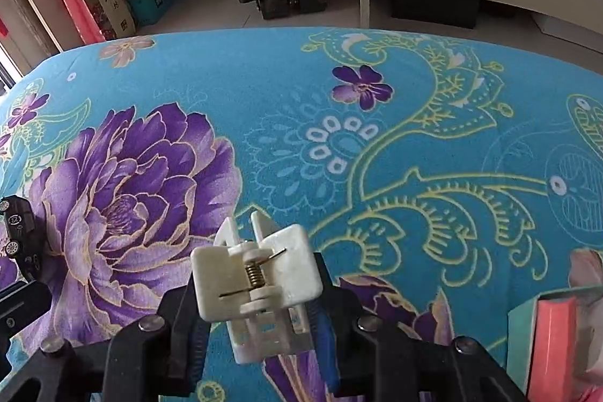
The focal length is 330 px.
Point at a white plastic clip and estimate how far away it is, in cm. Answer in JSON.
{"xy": [256, 287], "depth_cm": 9.2}
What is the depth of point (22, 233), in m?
0.187
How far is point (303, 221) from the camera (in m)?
0.179
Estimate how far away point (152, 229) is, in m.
0.199
